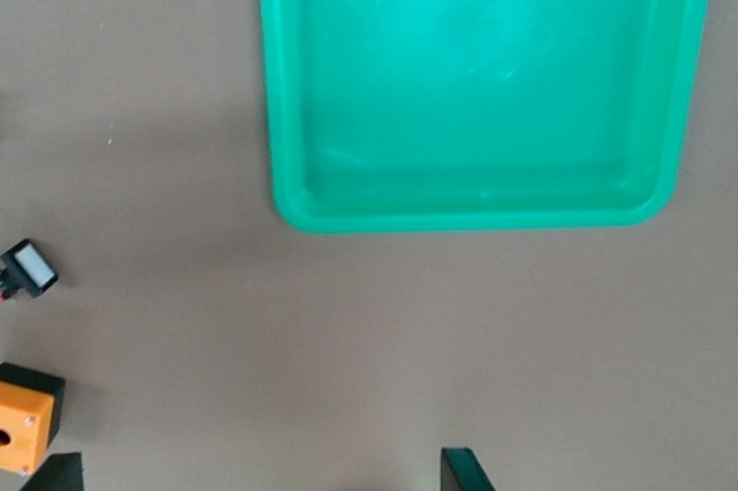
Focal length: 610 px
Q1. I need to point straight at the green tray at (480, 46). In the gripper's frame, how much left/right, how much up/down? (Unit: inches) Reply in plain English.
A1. It's 6.3 in to the right and 7.0 in up.

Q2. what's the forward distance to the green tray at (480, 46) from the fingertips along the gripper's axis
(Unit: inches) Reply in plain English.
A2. 13.7 in along the approach axis.

